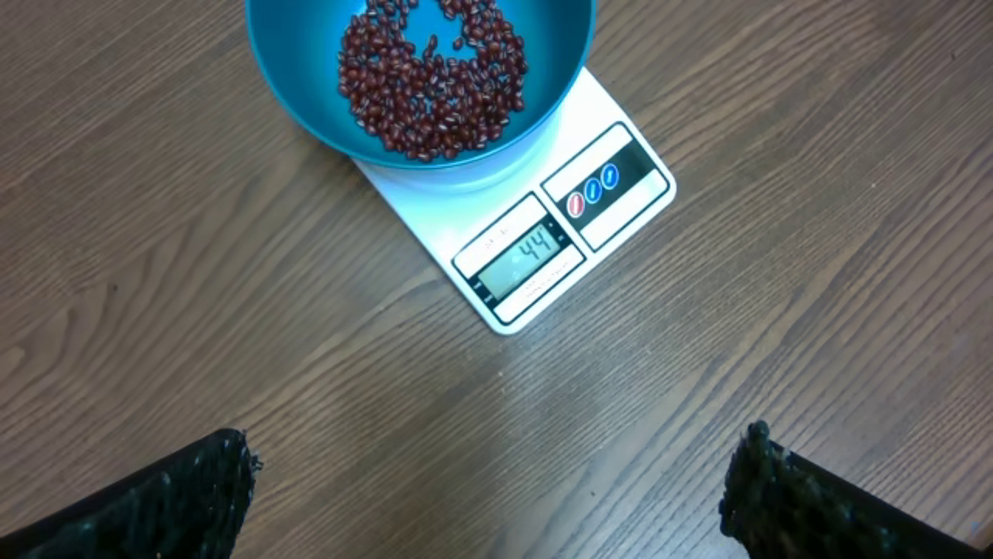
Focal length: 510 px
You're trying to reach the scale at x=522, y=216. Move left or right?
right
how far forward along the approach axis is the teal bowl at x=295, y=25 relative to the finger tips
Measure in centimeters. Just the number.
22.8
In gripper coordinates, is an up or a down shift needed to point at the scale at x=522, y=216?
down
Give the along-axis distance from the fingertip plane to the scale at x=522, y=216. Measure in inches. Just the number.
9.0
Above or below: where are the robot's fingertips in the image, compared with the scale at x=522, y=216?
below
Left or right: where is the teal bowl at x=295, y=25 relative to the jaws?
left
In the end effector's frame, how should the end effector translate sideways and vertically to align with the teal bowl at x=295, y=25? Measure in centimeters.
left: 10.8, up: 7.7
